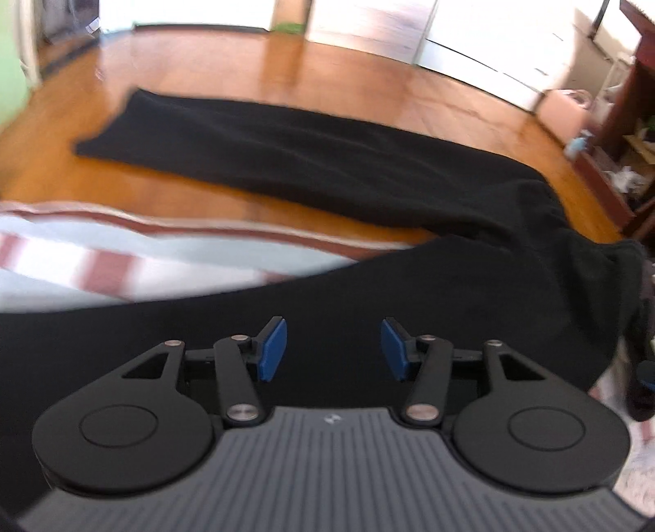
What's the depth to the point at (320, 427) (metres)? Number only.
0.060
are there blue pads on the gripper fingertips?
Yes, both fingertips have blue pads.
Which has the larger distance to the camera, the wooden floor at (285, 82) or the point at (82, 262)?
wooden floor
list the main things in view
A pair of black trousers or similar black garment, a patterned cloth or rug, a shiny wooden floor, white furniture, a cluttered wooden cabinet and the gripper.
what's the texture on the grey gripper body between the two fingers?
It has a ribbed surface of parallel ridges.
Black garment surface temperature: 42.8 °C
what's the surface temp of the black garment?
42.8 °C
